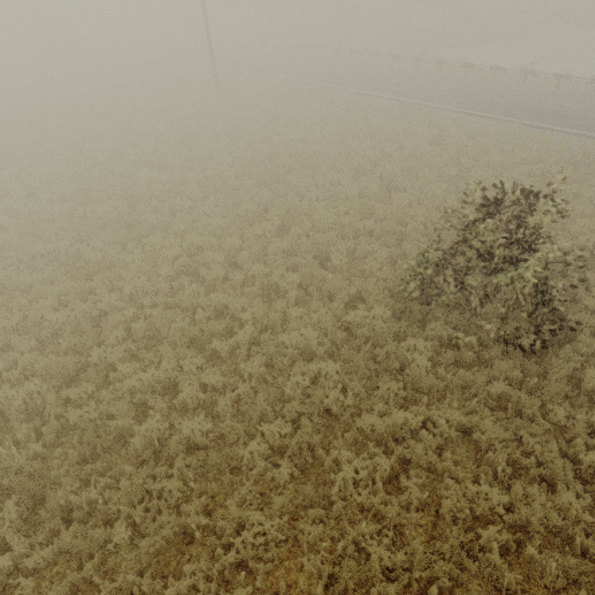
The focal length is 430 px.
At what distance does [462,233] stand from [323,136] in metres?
13.5

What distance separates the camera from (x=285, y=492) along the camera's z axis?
714 cm

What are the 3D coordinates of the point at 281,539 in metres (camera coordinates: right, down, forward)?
(-0.23, 3.60, 6.59)

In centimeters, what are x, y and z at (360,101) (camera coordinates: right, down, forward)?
(359, -1108, 2366)

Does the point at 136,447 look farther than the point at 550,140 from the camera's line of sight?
No

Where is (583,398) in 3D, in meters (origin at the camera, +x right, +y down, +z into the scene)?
(5.39, 1.88, 8.02)

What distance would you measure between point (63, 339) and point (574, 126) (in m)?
21.9

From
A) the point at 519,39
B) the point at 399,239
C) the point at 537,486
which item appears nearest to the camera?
the point at 537,486

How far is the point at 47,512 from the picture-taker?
6854 millimetres

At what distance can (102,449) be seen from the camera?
7.81 meters

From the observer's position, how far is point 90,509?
7.09 m

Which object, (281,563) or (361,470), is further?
(361,470)

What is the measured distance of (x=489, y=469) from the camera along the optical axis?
691 centimetres

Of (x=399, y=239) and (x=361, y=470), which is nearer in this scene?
(x=361, y=470)

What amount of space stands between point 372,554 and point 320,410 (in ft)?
8.53

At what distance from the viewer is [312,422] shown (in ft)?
26.5

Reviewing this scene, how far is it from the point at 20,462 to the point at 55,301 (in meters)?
4.92

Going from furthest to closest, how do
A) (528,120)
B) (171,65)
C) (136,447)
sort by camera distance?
(171,65)
(528,120)
(136,447)

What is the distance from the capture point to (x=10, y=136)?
2234 centimetres

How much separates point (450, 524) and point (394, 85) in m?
26.5

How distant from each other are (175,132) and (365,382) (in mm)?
16946
